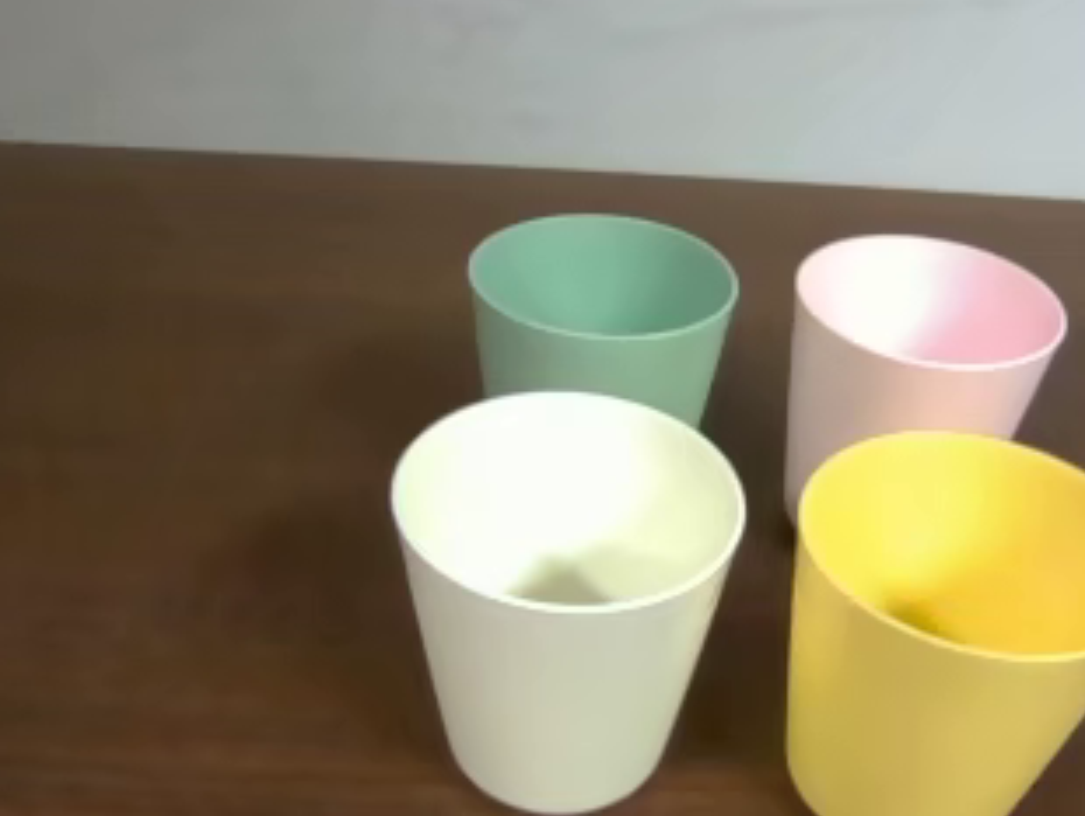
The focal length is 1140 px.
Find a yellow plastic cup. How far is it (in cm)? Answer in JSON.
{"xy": [981, 565], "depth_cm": 28.7}
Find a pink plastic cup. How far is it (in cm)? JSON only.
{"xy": [929, 330], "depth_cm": 36.1}
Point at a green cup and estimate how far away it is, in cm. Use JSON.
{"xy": [600, 288], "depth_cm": 36.6}
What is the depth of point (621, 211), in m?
0.564
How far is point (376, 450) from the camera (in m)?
0.405
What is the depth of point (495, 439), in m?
0.279
